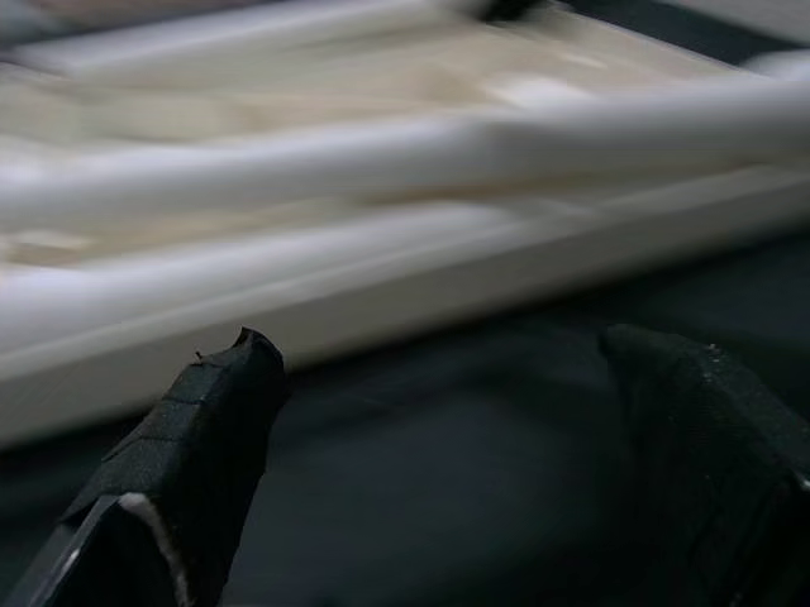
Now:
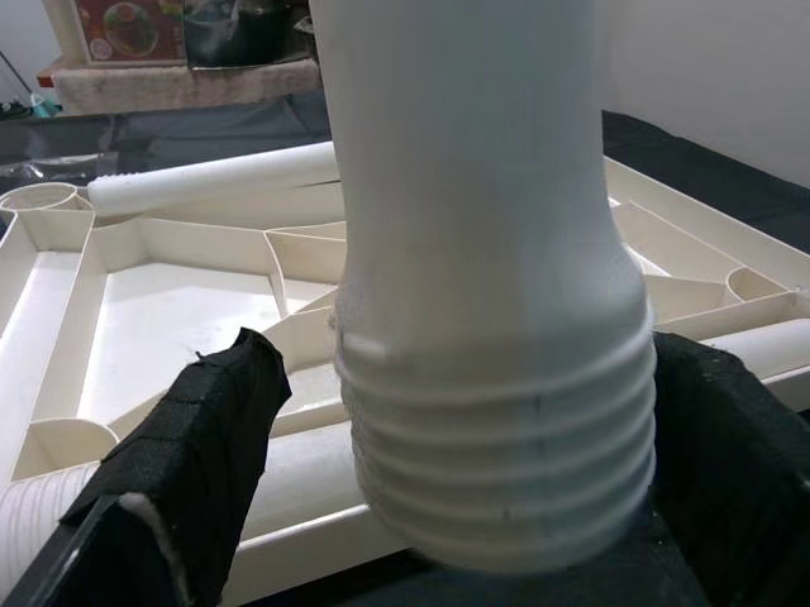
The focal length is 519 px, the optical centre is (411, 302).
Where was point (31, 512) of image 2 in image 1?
out of view
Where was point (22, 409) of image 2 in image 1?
out of view
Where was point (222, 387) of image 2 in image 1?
on the gripper
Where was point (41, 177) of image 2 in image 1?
out of view
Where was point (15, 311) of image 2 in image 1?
out of view
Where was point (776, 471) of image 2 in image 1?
on the gripper
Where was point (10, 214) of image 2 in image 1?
out of view
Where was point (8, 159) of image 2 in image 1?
out of view
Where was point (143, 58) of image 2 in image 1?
out of view
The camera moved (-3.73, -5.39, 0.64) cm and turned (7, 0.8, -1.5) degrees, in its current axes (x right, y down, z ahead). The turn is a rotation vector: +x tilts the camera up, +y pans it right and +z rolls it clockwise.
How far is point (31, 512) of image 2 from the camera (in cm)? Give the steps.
In image 1: out of view, so can't triangulate
Depth by eye ≈ 14.6 cm
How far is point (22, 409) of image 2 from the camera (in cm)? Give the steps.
In image 1: out of view, so can't triangulate
Depth by eye ≈ 21.8 cm
